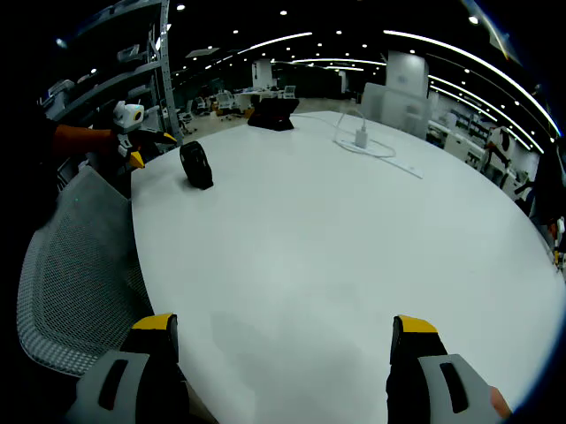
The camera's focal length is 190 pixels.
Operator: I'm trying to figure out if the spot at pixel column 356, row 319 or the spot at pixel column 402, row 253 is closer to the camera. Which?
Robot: spot at pixel column 356, row 319
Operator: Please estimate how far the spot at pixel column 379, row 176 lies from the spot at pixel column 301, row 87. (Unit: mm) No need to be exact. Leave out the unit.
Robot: 5424
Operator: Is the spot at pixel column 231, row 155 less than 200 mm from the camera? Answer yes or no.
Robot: No
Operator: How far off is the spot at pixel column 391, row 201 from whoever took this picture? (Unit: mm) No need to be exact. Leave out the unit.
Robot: 293
